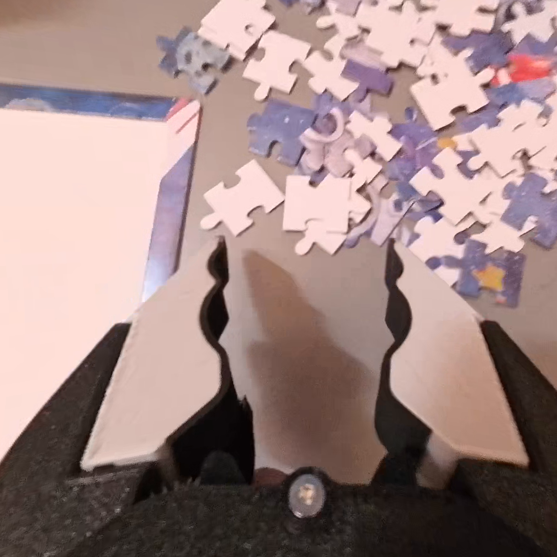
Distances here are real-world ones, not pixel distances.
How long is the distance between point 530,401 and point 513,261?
0.117 metres

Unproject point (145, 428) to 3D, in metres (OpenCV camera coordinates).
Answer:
(-0.024, 0.028, 0.068)

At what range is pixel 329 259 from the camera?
16.6 centimetres

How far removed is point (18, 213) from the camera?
0.185 metres

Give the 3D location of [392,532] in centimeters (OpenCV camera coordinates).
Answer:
(1.6, 3.5, 4.7)

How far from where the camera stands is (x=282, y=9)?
0.191 metres

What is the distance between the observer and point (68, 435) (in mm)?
68

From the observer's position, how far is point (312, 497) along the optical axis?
5.3 cm

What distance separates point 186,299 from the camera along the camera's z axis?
0.101 meters

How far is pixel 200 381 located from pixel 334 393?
96 millimetres

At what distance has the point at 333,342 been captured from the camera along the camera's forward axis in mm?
160

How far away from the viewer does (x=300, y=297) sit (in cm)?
16.5

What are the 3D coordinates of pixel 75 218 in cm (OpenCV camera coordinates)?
(-9.9, -3.0, 18.2)

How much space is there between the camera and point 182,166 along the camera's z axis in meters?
0.181

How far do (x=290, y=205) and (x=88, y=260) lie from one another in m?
0.102
